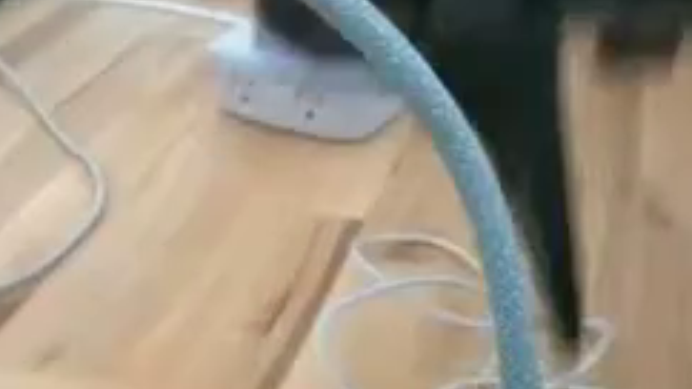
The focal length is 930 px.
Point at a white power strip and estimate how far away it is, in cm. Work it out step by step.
Position in the image: (295, 92)
Opposite edges: (214, 59), (390, 120)
Apparent span = sqrt((390 - 214)**2 + (120 - 59)**2) = 186 px
Real span ~ 10.8 cm
Distance from the camera = focal length * real span / apparent span = 930 * 10.8 / 186 = 54.0 cm
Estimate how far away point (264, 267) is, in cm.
44.2
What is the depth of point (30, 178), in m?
0.498
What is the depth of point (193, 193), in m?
0.491
